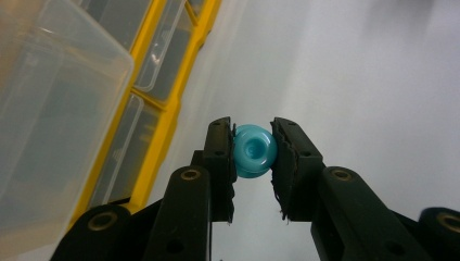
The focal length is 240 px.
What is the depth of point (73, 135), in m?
0.170
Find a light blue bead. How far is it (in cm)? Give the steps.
Pixel: (256, 149)
Edges: (254, 125), (254, 177)
Apparent span = 177 - 125 = 52 px
Actual span ≈ 2.1 cm
Distance = focal length * actual span / apparent span = 240 * 2.1 / 52 = 9.7 cm
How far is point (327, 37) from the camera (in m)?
0.311
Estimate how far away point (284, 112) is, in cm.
30.2
